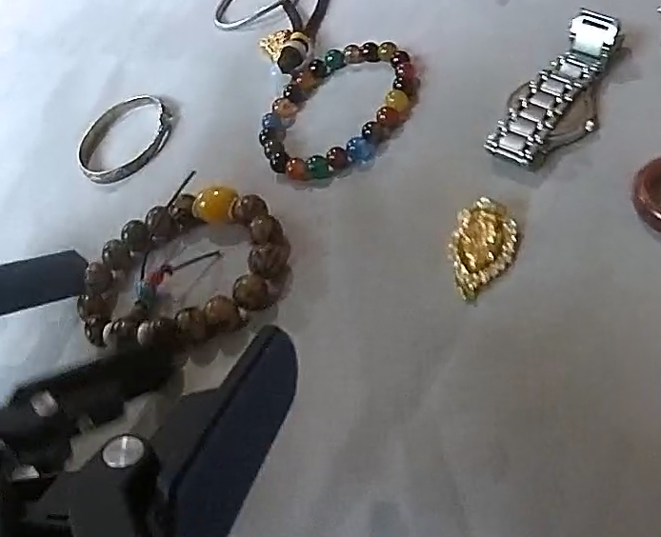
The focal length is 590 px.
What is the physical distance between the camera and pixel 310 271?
18.7 cm

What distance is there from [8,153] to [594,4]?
313 mm

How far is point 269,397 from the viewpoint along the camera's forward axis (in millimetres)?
111

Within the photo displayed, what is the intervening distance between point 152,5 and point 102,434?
0.25m

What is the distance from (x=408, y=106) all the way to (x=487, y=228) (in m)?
0.07

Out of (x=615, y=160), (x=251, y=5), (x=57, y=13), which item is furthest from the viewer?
(x=57, y=13)

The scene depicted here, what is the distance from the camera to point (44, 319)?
21.9cm

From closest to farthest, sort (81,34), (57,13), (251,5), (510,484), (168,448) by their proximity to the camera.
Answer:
1. (168,448)
2. (510,484)
3. (251,5)
4. (81,34)
5. (57,13)

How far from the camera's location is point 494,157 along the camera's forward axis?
7.31 inches

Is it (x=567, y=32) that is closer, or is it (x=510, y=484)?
(x=510, y=484)

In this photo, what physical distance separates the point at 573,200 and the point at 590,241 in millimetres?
16

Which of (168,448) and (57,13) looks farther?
(57,13)

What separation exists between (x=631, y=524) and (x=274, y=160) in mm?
164

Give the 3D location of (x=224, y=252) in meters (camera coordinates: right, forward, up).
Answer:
(-0.037, 0.201, 0.005)

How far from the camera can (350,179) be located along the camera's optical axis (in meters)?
0.20

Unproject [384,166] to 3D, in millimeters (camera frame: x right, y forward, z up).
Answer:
(18, 199, 35)

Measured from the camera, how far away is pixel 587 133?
178mm

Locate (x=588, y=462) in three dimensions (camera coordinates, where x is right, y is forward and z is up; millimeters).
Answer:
(60, 130, -50)

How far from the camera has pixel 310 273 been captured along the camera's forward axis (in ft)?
0.61

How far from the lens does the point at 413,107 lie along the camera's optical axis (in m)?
0.21

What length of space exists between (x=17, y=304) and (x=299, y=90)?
141mm

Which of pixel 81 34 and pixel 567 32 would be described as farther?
pixel 81 34

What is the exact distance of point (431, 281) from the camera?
0.17 m
